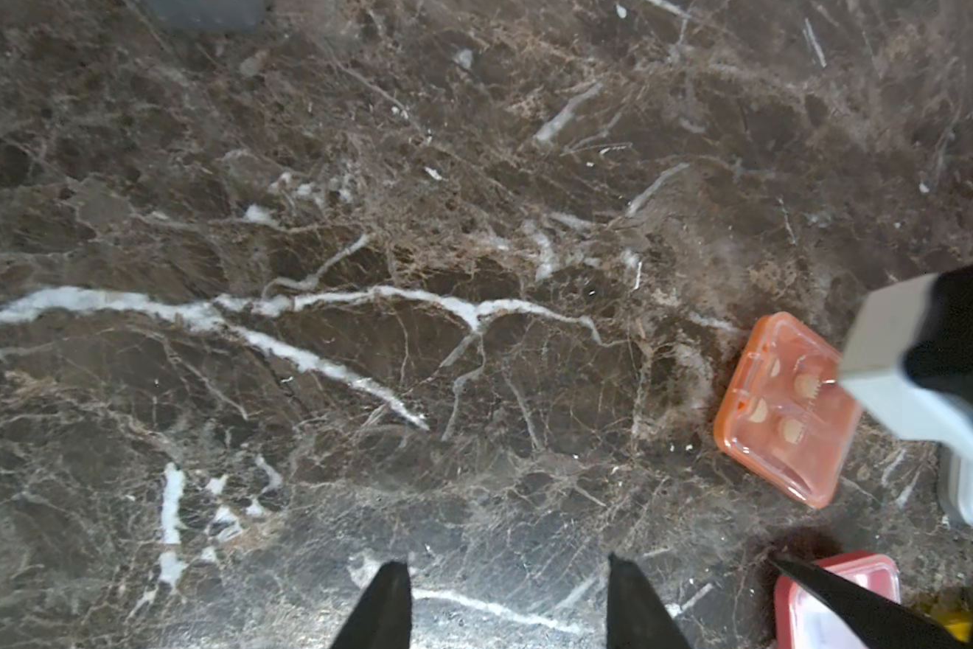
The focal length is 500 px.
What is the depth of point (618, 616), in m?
0.084
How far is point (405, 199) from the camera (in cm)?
20.3
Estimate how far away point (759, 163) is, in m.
0.256
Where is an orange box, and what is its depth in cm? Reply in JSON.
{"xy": [786, 423], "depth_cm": 23.2}
